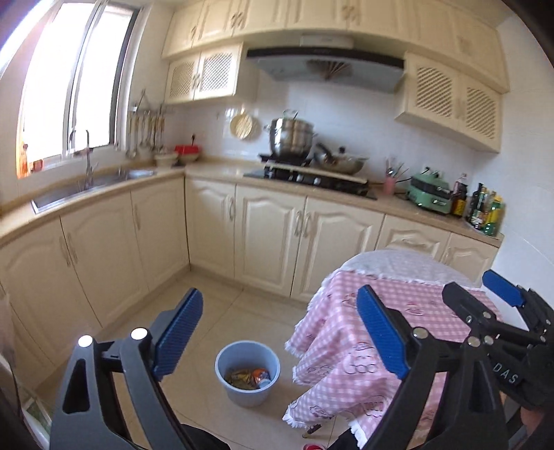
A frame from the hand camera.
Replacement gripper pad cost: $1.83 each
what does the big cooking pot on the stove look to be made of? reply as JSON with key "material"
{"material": "metal"}

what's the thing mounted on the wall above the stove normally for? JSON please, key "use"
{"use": "extracting smoke and cooking fumes"}

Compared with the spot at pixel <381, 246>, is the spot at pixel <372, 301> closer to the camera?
yes

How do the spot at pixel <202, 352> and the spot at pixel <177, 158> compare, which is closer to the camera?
In the comparison between the spot at pixel <202, 352> and the spot at pixel <177, 158>, the closer to the camera is the spot at pixel <202, 352>.

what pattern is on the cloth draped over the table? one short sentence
It has a pink and white check with round printed motifs.

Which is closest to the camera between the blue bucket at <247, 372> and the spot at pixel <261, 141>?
Comparing how far the blue bucket at <247, 372> and the spot at pixel <261, 141> are from the camera, the nearer is the blue bucket at <247, 372>.

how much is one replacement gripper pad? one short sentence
One replacement gripper pad costs $1.83.

